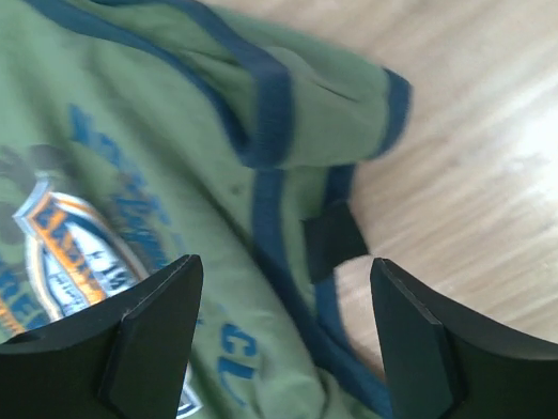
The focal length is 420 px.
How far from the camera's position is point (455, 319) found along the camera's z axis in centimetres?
8.8

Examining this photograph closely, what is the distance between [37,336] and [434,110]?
0.626 ft

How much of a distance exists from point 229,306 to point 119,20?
17.8 cm

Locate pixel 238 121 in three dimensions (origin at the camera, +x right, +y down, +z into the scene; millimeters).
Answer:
(-21, -47, 227)

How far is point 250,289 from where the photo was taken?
0.238m

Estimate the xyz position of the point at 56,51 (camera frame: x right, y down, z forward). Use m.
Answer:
(-0.139, -0.098, 0.265)

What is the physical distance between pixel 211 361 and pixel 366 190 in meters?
0.153

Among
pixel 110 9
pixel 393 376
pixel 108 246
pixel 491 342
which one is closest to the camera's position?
pixel 491 342

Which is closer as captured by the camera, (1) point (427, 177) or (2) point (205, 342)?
(1) point (427, 177)

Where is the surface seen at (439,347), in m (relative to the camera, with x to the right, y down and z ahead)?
(0.032, 0.027, 0.080)

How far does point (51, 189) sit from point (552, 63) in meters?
0.300

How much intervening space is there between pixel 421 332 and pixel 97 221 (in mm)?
236

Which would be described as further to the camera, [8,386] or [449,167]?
[449,167]

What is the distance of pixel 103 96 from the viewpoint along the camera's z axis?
262 mm

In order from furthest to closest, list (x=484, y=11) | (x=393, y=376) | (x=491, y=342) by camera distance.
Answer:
(x=484, y=11), (x=393, y=376), (x=491, y=342)

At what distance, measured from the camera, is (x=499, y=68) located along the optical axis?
0.193 m

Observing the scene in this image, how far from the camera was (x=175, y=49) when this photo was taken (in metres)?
0.240

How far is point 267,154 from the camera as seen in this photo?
0.596 feet

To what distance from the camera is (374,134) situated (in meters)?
0.193

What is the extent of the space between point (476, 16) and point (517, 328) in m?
0.158

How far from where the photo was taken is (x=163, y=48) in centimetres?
24.2

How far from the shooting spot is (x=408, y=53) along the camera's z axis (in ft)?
0.668

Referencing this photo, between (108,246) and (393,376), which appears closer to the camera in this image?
(393,376)
